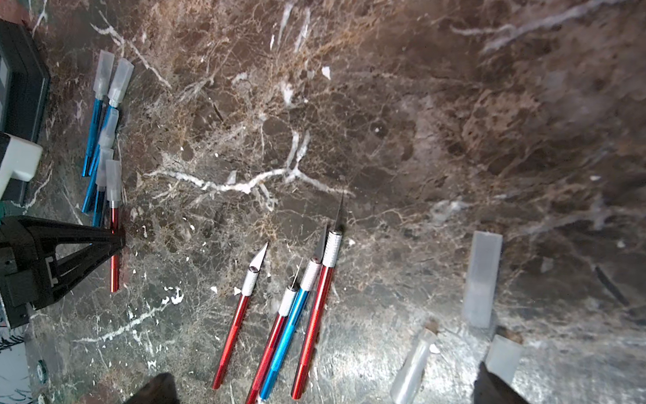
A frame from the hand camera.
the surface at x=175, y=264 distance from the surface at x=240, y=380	0.117 meters
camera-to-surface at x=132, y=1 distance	0.291 meters
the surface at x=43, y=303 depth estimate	0.258 meters
